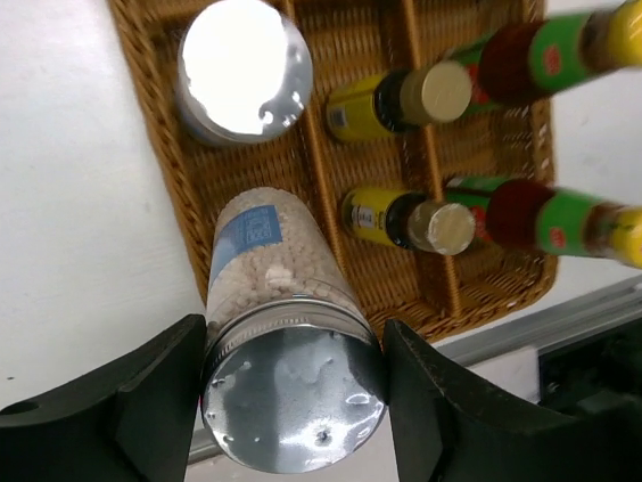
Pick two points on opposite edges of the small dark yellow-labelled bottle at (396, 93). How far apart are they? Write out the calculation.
Physical span ≈ 3.4 cm
Edge pixels: (391, 72), (406, 131)
Span in pixels = sqrt((406 - 391)^2 + (131 - 72)^2) = 61 px
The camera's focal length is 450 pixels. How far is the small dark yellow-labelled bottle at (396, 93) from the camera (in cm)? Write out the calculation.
Distance from the camera = focal length * physical span / span in pixels = 450 * 3.4 / 61 = 25.1 cm
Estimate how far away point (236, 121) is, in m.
0.196
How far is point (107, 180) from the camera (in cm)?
33.4
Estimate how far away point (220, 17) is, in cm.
18.3
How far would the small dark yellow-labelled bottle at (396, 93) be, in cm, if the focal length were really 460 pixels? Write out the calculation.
Distance from the camera = focal length * physical span / span in pixels = 460 * 3.4 / 61 = 25.6 cm
